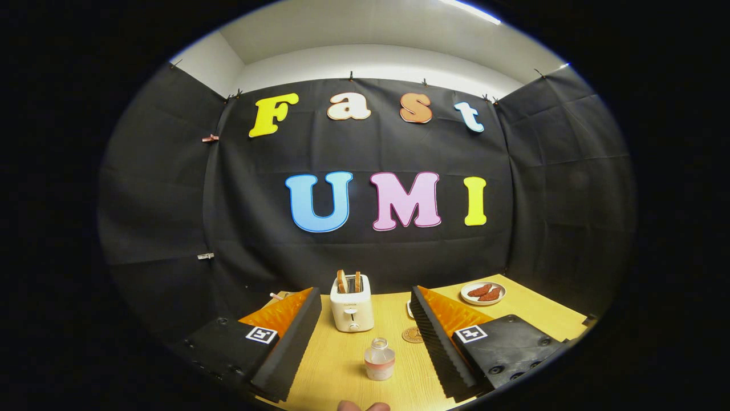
What distance separates the round brown coaster at <412, 334> from the white toaster at <351, 309>? -> Roughly 21.1 cm.
which is deeper the white toaster at <351, 309> or the white plate at <483, 292> -> The more distant is the white plate.
For this image, determine the depth of the round brown coaster at <412, 334>. -> 43.6 cm from the camera.
Which is the more distant of the point at <347, 173> and the point at <274, 315>? -> Probably the point at <347, 173>.
